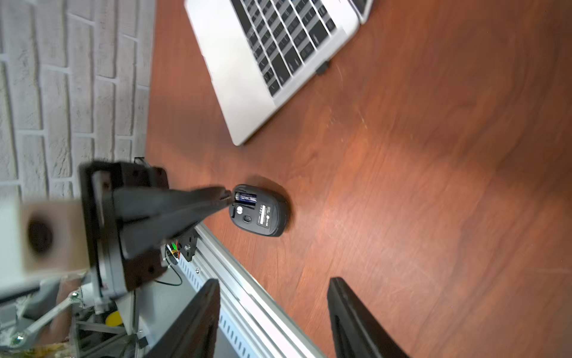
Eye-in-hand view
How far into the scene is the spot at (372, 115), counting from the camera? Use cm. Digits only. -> 19.8
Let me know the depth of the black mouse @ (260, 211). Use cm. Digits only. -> 27.1
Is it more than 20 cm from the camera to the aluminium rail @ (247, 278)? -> Yes
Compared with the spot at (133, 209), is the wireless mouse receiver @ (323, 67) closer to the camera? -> No
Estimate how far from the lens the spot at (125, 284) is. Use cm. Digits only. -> 14.5
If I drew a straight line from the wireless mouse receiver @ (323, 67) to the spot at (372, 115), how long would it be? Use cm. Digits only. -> 7.7
